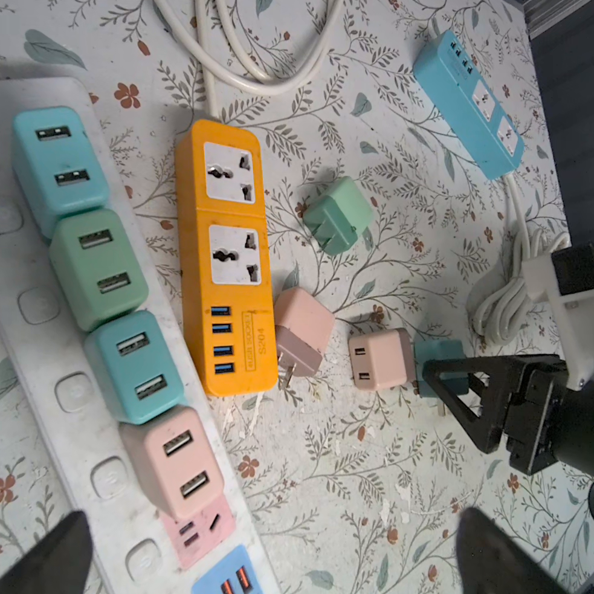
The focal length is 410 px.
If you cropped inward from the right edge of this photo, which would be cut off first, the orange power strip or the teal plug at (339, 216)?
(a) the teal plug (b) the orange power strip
(a) the teal plug
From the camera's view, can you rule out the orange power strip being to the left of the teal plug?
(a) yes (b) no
(b) no
